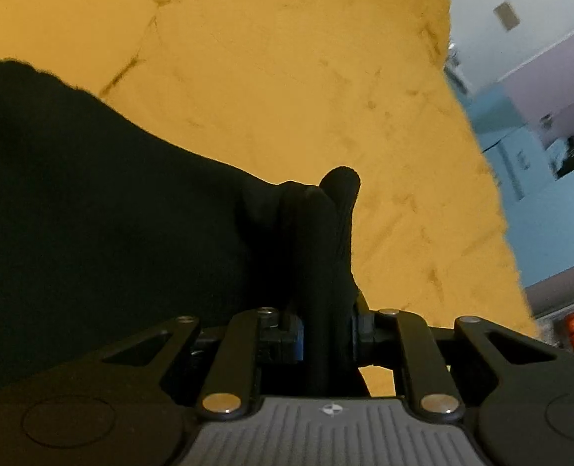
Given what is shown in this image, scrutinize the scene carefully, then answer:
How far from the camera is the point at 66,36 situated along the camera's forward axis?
20.2 centimetres

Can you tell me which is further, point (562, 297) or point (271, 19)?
point (562, 297)

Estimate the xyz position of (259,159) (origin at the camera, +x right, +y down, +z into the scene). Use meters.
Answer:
(-0.022, -0.056, 0.282)

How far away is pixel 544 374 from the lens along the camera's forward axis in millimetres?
59

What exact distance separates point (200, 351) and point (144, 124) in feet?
0.597

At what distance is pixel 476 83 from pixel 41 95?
222.2 centimetres

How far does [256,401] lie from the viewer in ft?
0.217

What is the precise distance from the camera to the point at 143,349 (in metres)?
0.085

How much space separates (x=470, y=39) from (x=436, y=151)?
154.1cm

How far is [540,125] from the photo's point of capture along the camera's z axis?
60.33 inches

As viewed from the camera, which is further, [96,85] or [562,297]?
[562,297]

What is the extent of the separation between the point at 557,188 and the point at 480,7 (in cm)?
98.6

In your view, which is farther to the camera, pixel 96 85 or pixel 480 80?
pixel 480 80

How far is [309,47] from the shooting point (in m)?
0.440

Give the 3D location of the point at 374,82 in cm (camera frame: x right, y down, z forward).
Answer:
(13.1, -23.2, 52.9)

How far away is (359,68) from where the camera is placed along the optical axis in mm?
516

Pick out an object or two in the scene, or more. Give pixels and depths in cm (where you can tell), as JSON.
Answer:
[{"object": "mustard-yellow bedspread", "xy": [255, 24], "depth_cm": 38.1}, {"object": "small black garment", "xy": [80, 193]}]

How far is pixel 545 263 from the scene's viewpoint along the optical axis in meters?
1.297
